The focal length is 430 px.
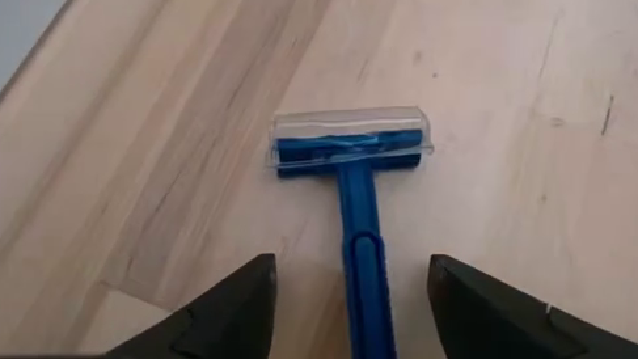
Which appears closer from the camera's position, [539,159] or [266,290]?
[266,290]

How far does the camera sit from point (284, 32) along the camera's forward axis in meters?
0.14

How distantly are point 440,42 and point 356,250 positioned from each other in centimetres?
7.5

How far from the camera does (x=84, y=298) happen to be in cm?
10.7

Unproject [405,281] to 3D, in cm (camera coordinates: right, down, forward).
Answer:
(2.3, 2.7, 11.0)

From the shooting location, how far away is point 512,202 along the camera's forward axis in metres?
0.12

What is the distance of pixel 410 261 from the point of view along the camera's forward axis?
0.367 feet

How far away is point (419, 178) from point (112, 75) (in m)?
0.10

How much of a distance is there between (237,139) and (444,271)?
2.65 inches

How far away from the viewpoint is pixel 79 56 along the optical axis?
5.15 inches

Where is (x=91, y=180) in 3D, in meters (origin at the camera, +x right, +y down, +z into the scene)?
(-0.064, 0.000, 0.118)

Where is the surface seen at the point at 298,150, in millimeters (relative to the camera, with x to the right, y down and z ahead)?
(-6, -8, 113)

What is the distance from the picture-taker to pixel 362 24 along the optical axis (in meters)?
0.14

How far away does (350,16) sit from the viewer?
0.14 meters

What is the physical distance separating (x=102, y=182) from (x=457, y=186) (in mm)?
99

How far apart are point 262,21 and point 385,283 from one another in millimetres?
90

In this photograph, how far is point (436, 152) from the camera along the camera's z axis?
0.402ft

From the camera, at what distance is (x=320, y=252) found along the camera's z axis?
112 millimetres

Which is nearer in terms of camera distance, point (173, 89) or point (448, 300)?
point (448, 300)

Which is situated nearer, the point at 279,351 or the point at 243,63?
the point at 279,351

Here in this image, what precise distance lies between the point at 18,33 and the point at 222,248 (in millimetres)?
94
